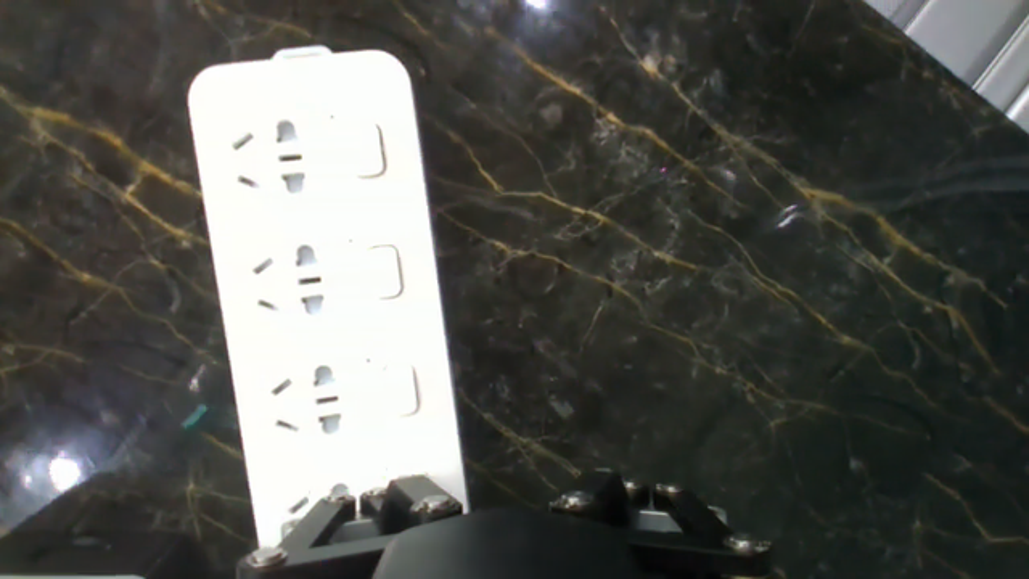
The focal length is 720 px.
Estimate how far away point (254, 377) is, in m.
0.248
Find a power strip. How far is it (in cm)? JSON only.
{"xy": [306, 123], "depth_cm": 24.5}
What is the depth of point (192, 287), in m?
0.272
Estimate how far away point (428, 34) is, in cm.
27.6
